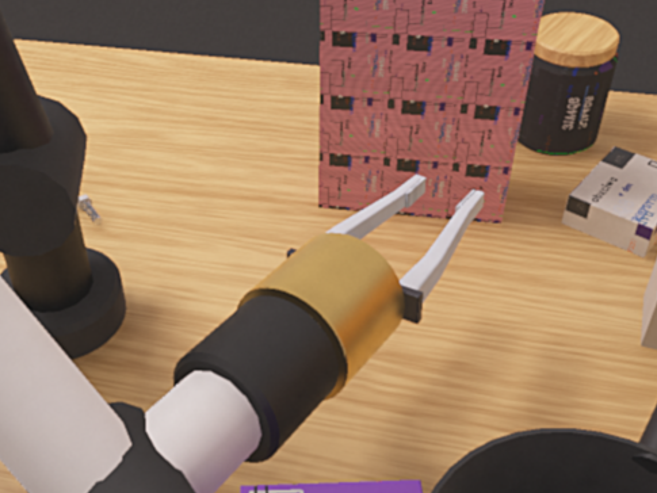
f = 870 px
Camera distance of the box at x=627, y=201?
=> Around 731 millimeters.
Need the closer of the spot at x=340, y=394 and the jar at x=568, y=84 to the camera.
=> The spot at x=340, y=394.
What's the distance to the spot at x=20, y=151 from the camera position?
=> Around 527 millimeters.
